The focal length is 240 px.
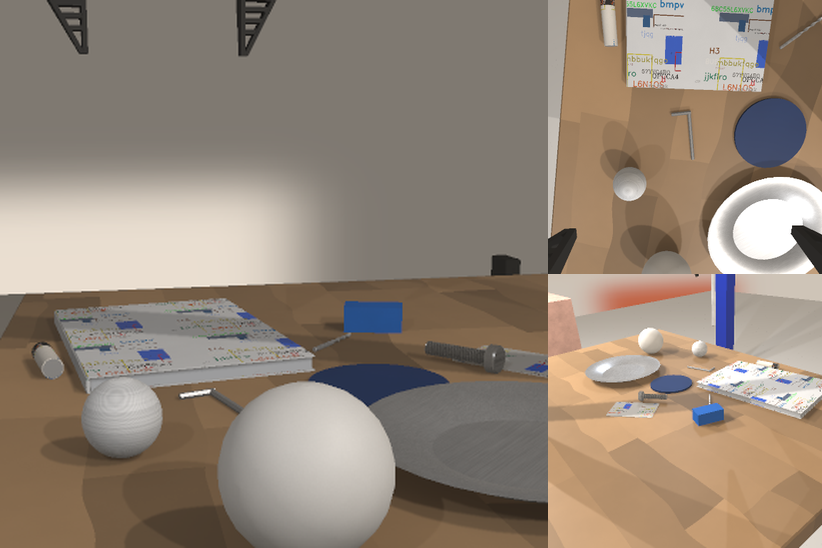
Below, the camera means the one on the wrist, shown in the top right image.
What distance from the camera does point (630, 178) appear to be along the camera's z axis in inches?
10.61

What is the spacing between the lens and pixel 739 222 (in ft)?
1.104

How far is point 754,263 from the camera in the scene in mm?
355

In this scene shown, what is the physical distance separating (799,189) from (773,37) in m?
0.189

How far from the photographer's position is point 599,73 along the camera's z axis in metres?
0.268

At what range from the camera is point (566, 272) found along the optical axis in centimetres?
33.5

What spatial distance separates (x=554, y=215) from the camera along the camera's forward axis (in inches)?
12.18

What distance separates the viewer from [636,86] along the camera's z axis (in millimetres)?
266

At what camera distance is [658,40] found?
25.5 cm

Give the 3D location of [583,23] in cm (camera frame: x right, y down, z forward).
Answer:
(-10.8, -12.1, 25.2)

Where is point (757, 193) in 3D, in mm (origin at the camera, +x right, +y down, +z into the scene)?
(92, 72, 318)

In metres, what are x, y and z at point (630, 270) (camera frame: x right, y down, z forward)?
(-0.078, 0.194, 0.346)

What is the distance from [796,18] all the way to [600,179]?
295 millimetres

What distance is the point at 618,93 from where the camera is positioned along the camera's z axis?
27.6 centimetres

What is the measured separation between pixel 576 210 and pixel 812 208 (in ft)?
1.023

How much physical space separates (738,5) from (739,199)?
22.5cm
